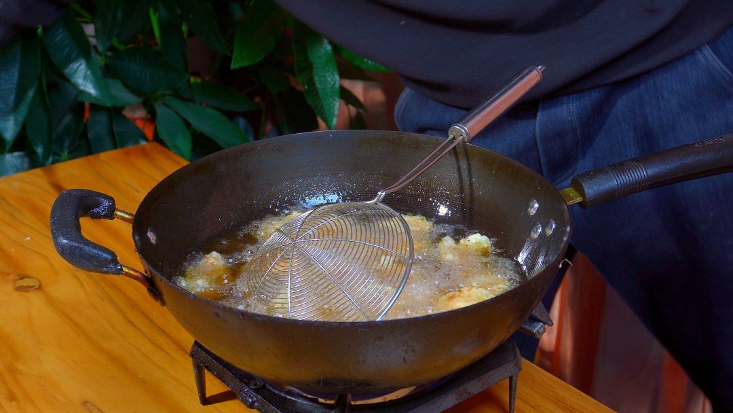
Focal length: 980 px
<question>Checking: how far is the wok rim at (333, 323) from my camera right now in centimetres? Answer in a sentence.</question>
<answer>It's about 59.7 cm away.</answer>
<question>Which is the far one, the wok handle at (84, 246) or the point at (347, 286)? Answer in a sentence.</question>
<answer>The point at (347, 286) sits farther back.</answer>
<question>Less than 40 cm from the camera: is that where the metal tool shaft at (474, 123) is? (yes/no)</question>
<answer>no</answer>
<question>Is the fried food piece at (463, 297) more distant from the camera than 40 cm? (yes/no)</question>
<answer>yes</answer>
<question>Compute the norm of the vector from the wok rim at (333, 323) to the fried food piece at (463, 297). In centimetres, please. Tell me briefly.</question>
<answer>Best guess: 16.3 cm.</answer>
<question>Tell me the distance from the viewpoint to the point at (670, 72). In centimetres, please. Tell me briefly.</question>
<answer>Somewhere near 92.8 cm.</answer>
